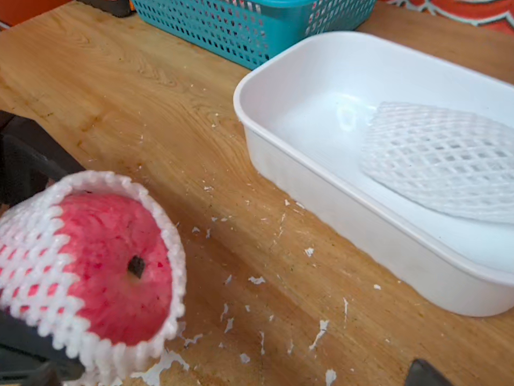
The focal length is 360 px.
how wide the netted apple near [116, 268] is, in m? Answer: about 0.079 m
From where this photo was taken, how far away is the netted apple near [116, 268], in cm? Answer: about 13.9 cm
